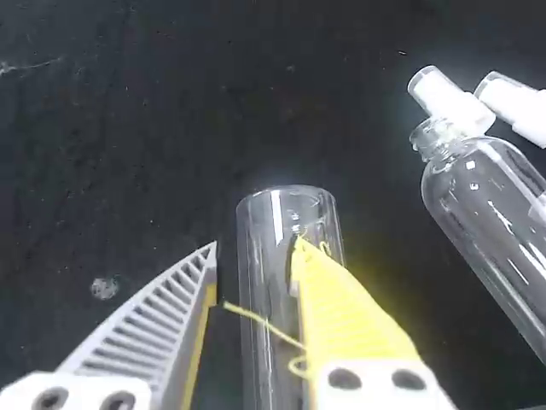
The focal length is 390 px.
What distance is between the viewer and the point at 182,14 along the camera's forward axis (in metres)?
0.246

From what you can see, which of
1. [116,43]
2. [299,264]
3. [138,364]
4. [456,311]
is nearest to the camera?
[138,364]

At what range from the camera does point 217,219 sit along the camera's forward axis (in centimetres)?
18.5

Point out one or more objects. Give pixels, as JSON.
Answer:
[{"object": "clear bottle", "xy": [277, 257]}]

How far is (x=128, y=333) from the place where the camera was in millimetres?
91

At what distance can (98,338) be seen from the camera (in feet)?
0.289

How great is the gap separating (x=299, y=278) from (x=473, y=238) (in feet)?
0.281

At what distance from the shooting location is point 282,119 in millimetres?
211

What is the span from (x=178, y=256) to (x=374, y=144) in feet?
0.374

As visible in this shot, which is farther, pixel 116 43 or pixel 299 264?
pixel 116 43

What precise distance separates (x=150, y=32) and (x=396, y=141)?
6.32 inches

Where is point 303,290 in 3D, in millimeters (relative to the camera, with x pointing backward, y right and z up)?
(-112, 12, -26)

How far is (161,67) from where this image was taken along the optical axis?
227 mm

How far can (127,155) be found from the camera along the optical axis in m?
0.200

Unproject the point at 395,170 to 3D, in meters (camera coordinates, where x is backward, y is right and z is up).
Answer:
(-0.196, 0.067, 0.015)

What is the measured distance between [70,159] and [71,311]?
3.03 inches

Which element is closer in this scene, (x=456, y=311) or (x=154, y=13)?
(x=456, y=311)

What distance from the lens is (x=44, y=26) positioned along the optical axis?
0.240 metres
